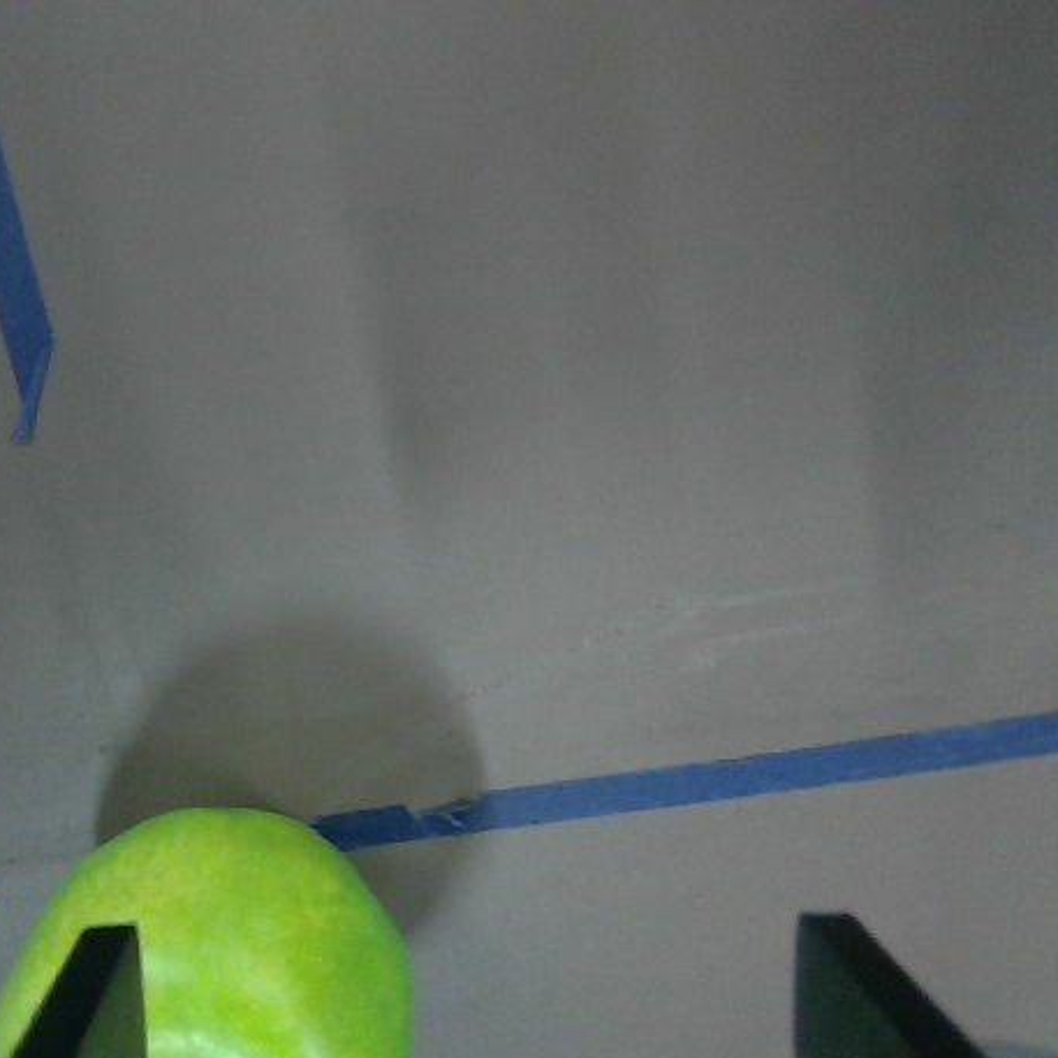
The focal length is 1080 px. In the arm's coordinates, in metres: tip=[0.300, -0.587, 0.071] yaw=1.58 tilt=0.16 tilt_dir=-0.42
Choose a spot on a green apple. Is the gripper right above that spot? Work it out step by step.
Green apple: pixel (276, 973)
Going straight down, the gripper lands at: (459, 737)
Offset right in the image ≈ -0.032 m
Offset up in the image ≈ -0.020 m
Image right, in the arm's axes = (cos(yaw), sin(yaw)) = (cos(1.58), sin(1.58)) = (-0.009, 1.000)
Image up, in the arm's axes = (-sin(yaw), cos(yaw)) = (-1.000, -0.009)
Move = offset right · image right + offset up · image up = -0.032 · (-0.009, 1.000) + (-0.020) · (-1.000, -0.009) = (0.020, -0.032) m
Target = tip + move = (0.300, -0.587) + (0.020, -0.032) = (0.320, -0.619) m
Distance to move = √(0.020² + (-0.032)²) = 0.038 m
Lined up (within 0.02 m)? 0.038 ≥ 0.02, so no
